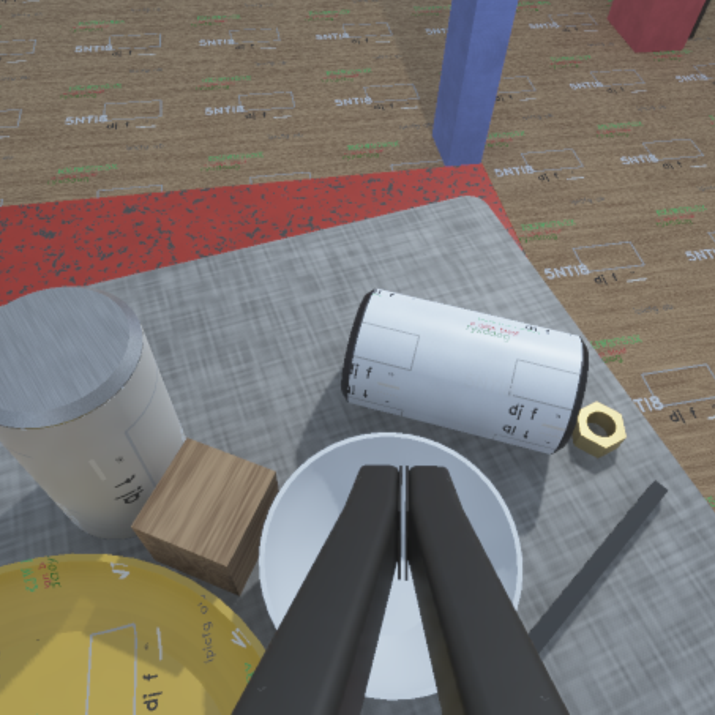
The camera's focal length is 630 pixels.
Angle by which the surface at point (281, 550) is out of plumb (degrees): 29
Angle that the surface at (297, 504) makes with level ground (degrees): 62
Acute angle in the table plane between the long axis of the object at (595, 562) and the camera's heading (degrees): 45
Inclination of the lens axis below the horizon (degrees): 55
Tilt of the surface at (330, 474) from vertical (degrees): 28
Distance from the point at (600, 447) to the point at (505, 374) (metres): 0.081
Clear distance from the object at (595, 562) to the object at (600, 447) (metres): 0.026
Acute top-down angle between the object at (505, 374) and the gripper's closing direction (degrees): 13
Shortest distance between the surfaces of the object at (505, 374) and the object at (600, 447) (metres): 0.009
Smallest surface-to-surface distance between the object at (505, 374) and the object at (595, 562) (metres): 0.046
